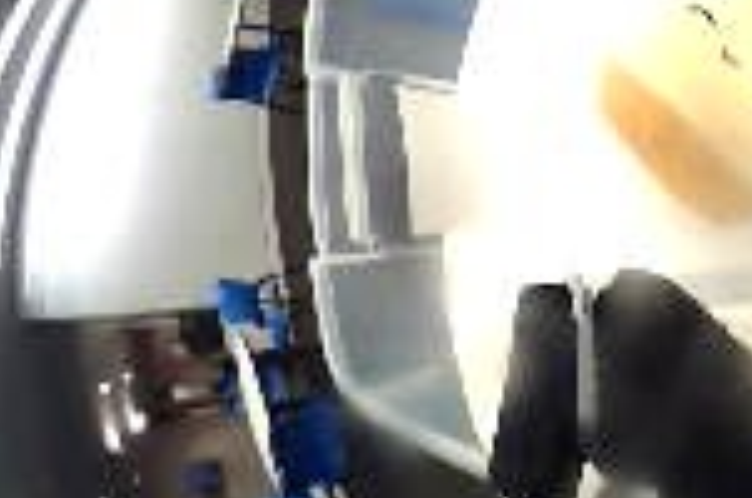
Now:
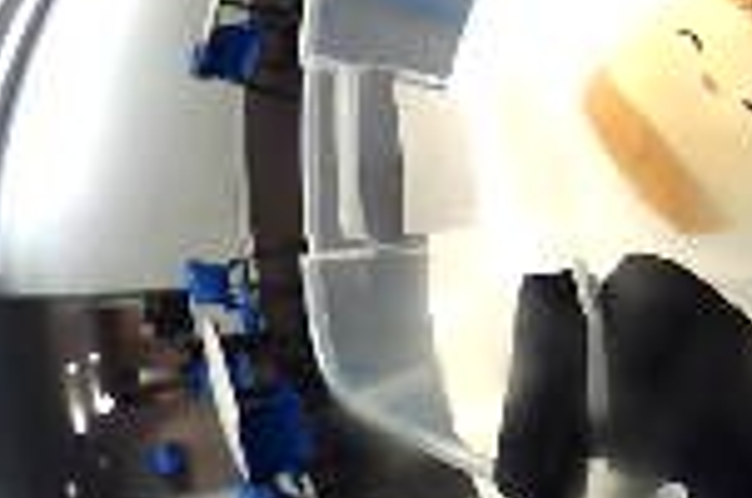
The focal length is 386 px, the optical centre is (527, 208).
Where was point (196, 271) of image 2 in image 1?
[226, 288]
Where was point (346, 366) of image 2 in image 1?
[355, 367]
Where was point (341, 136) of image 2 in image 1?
[346, 140]
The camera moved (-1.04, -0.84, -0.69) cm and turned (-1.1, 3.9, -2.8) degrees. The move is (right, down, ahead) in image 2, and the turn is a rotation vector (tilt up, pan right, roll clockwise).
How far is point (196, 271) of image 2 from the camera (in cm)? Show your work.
In image 1: (226, 288)
Lens distortion: too large to triangulate
Depth ≈ 224.5 cm
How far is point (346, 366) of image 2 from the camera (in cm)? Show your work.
In image 1: (355, 367)
Lens distortion: too large to triangulate
Depth ≈ 20.3 cm
